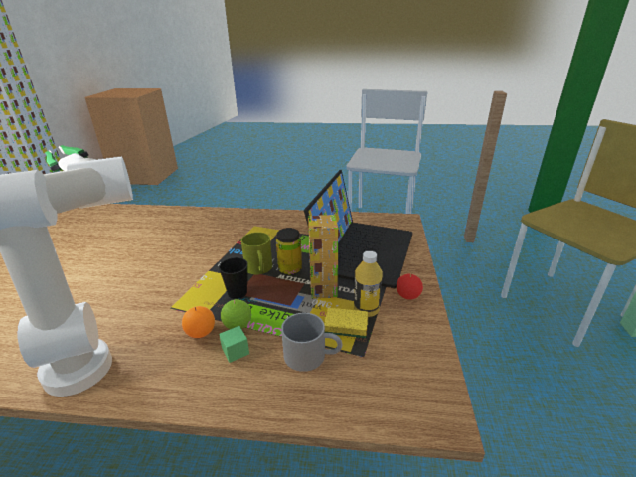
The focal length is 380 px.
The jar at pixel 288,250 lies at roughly 101 centimeters from the camera.
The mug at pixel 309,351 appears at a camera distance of 74 centimeters.
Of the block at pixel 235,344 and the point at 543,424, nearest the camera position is the block at pixel 235,344.
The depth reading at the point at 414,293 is 93 centimeters.
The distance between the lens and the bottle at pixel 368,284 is 86 centimeters.
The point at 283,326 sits 77 centimeters from the camera.
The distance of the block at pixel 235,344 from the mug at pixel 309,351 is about 16 centimeters.
